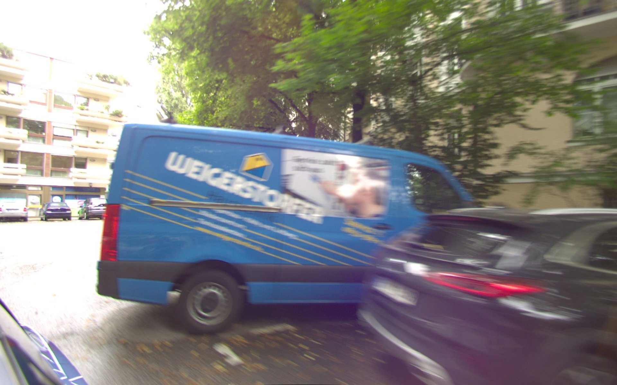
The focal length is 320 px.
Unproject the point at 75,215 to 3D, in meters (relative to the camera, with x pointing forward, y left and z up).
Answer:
(29.23, 20.83, -2.14)

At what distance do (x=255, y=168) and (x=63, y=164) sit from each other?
4076 cm

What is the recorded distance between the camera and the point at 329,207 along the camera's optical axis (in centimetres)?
381

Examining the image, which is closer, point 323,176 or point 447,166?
point 323,176

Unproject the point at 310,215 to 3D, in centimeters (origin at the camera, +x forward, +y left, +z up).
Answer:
(373, -8, -27)

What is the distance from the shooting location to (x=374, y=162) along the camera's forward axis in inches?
159

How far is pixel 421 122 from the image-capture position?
7.63 metres

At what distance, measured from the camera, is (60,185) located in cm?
2850

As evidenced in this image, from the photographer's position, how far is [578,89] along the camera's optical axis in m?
6.33

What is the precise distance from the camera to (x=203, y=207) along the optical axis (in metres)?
3.47

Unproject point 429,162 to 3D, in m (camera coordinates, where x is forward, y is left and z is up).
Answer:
(4.23, -1.65, 0.37)

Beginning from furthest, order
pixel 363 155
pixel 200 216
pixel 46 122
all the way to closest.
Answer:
1. pixel 46 122
2. pixel 363 155
3. pixel 200 216

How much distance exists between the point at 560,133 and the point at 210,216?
11.1m

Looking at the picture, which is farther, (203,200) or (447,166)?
(447,166)

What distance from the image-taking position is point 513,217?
2112 millimetres

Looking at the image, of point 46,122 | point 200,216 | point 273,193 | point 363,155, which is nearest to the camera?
point 200,216

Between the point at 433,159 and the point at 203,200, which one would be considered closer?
the point at 203,200

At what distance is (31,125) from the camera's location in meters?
30.9

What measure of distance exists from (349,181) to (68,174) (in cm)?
3354

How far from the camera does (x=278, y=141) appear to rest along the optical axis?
3.79 m

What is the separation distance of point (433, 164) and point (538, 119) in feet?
27.5

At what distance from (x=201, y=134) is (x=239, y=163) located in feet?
1.70

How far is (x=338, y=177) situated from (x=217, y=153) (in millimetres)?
1444
